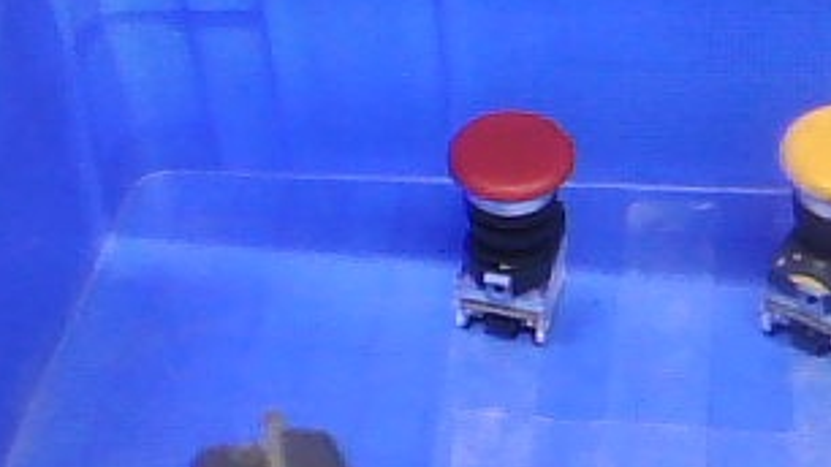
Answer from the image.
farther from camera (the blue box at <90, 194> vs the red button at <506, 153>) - the blue box
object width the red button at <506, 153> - 37 mm
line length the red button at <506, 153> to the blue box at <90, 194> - 170 mm
